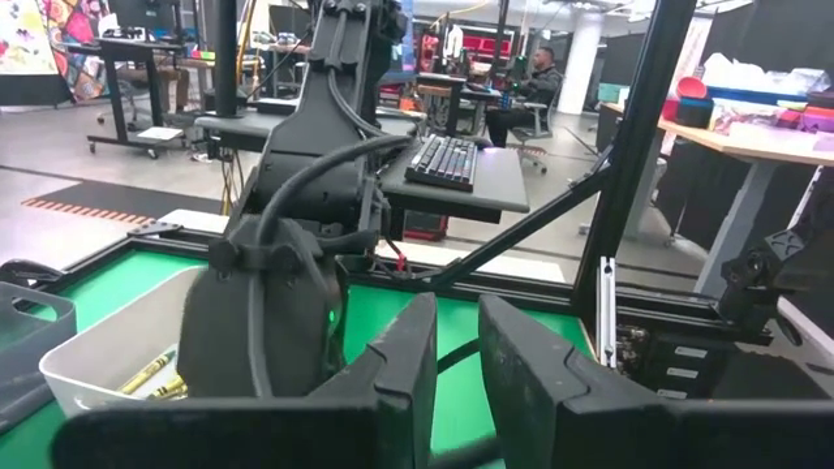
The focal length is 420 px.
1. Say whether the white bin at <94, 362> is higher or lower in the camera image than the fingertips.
lower
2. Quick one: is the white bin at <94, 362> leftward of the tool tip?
yep
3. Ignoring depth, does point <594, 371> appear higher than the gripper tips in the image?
nope
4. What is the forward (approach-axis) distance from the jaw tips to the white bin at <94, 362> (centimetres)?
around 22.7 centimetres
